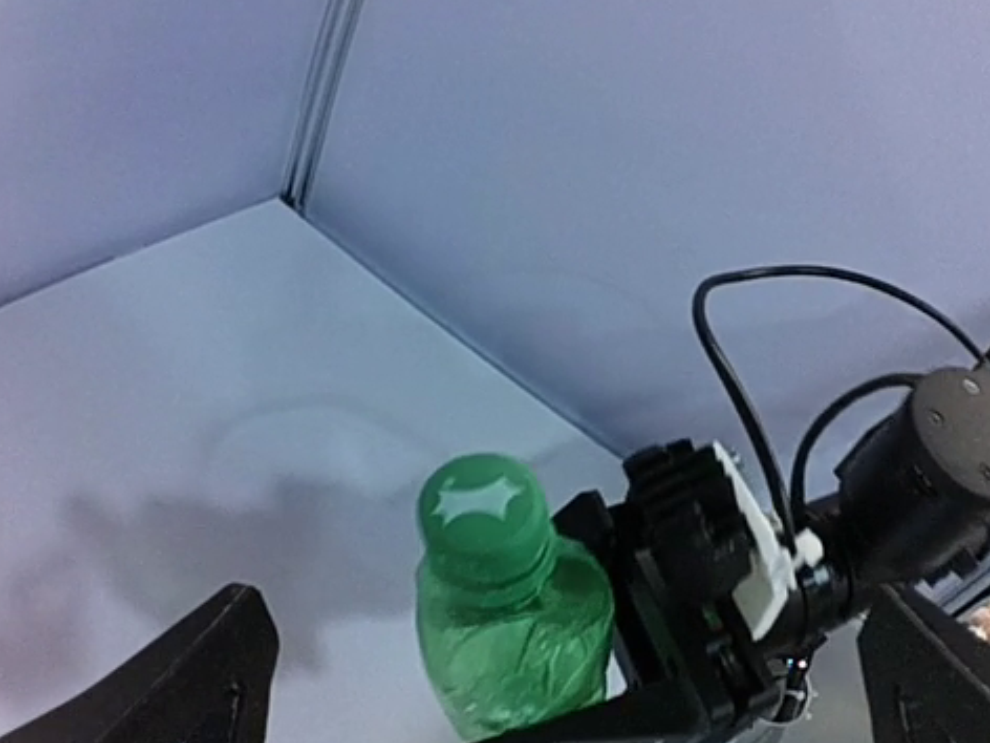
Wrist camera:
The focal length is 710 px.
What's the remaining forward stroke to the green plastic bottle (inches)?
1.9
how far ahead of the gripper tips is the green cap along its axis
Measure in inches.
2.0
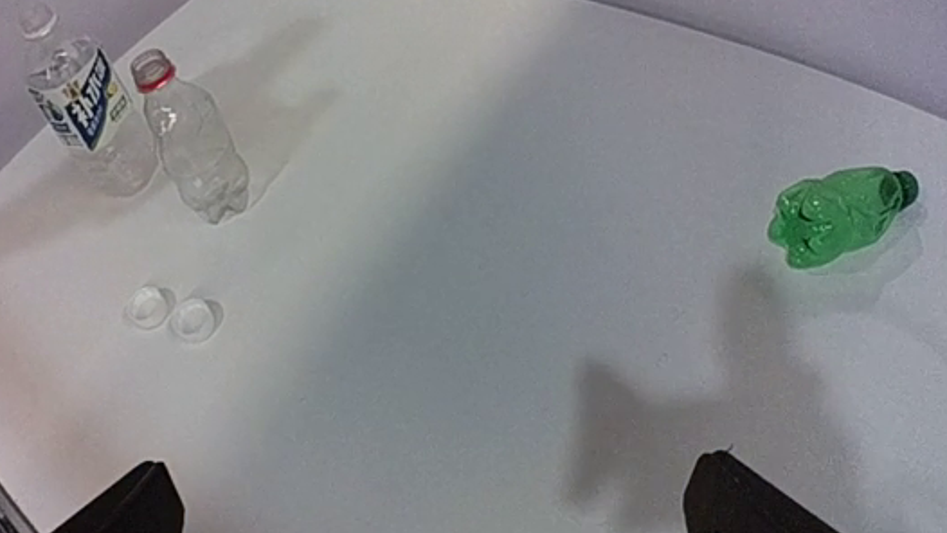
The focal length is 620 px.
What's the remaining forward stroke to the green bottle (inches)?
9.8
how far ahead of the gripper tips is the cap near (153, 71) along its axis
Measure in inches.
12.9
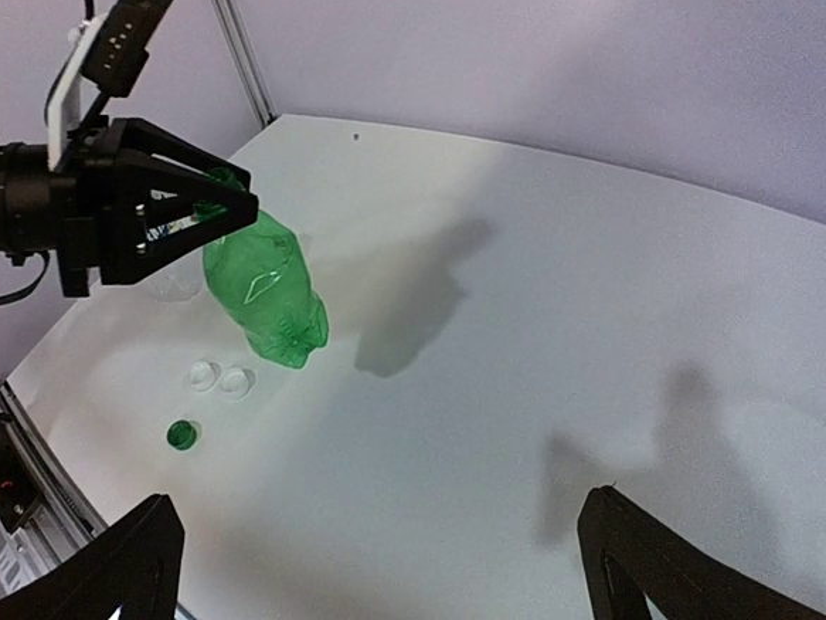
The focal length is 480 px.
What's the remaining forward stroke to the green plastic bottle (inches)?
7.5
